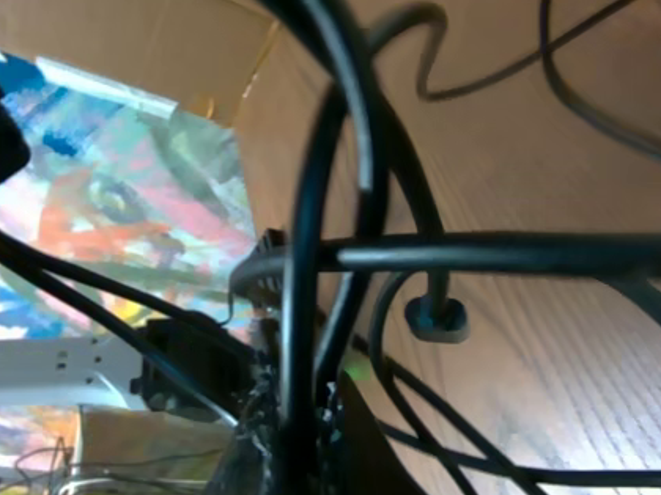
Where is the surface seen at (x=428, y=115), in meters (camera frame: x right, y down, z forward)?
(0.085, -0.116, 0.452)

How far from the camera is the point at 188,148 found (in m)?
0.966

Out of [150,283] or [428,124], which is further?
[150,283]

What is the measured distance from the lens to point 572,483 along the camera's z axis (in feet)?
0.949

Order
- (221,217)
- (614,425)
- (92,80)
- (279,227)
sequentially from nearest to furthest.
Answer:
(614,425) < (279,227) < (92,80) < (221,217)

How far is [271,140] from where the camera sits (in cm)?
74.0

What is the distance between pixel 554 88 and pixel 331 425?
13.31 inches

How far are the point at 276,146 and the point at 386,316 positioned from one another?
374mm

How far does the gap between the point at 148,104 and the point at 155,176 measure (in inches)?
6.46

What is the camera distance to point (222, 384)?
1.527ft

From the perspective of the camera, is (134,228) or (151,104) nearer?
(151,104)

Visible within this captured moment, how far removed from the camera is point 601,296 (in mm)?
296

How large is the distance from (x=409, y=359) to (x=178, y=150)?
2.335 feet

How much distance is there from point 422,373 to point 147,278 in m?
0.852

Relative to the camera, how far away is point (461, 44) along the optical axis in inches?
17.12

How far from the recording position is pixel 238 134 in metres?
0.883

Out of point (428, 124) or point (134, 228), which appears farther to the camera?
point (134, 228)

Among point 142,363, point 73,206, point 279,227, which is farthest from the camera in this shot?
point 73,206

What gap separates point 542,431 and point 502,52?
0.883 feet

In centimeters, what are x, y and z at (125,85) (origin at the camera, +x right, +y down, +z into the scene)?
(-34.5, -27.2, 82.3)

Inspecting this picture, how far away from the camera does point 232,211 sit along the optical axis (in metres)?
1.077

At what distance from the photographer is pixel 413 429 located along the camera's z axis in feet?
1.289

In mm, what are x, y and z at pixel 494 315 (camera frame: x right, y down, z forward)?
(110, 45, 354)
